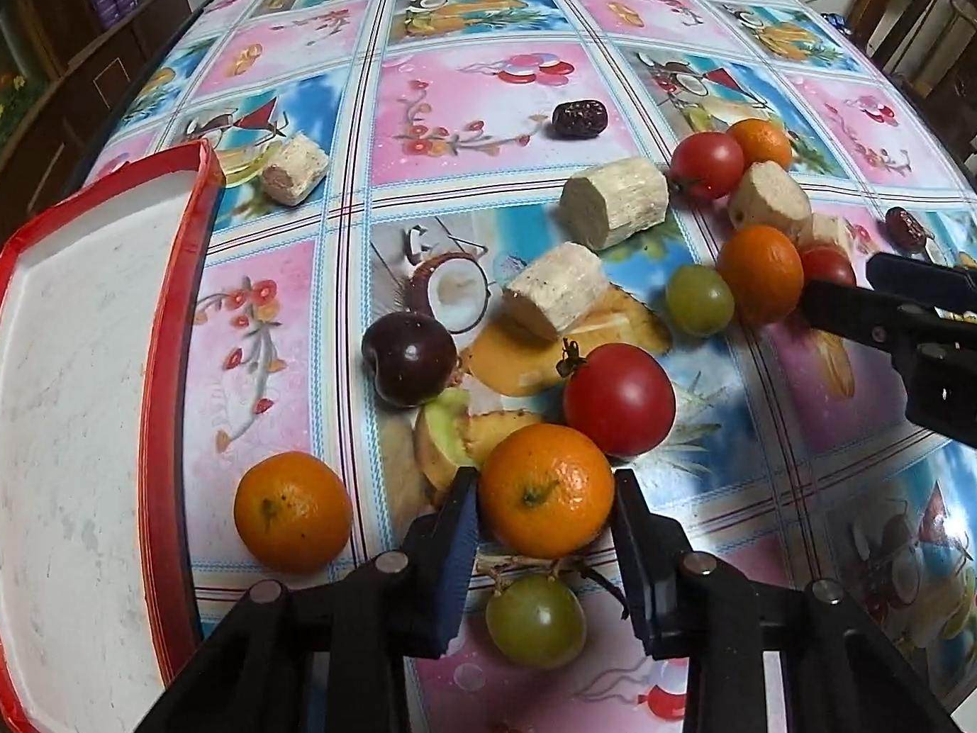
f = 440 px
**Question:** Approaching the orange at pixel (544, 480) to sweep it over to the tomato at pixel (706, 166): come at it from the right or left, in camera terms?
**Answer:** left

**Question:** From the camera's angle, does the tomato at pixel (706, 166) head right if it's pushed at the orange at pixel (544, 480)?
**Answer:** no

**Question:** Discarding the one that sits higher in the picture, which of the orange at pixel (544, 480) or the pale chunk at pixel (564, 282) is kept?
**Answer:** the orange

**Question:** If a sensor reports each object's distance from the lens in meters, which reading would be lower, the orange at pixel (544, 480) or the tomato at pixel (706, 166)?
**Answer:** the orange

